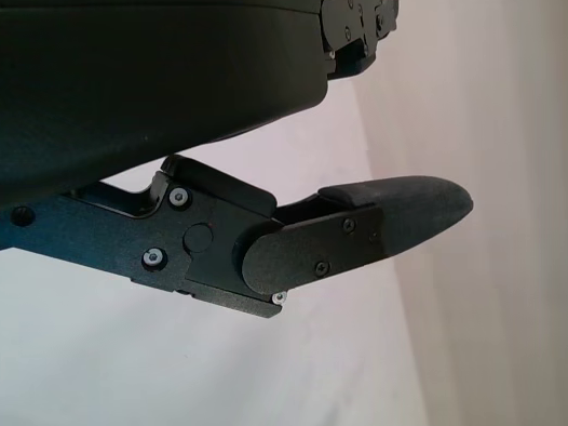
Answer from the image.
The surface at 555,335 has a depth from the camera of 55.5 centimeters.
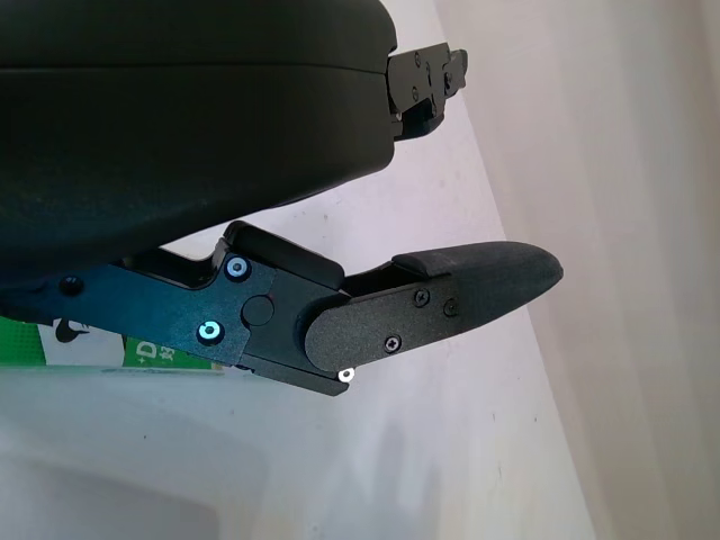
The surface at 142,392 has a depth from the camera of 16.7 centimeters.
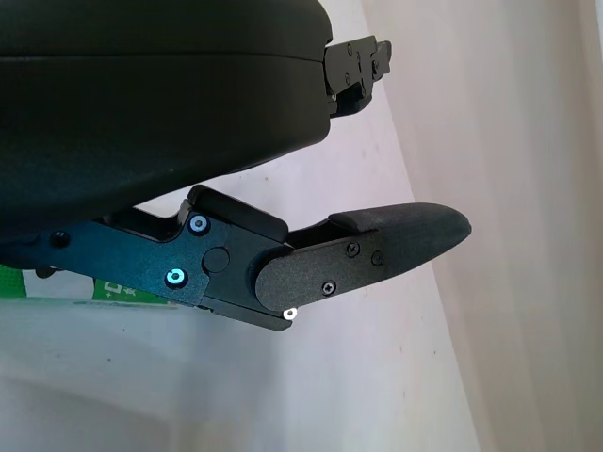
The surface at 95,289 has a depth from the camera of 14.2 centimeters.
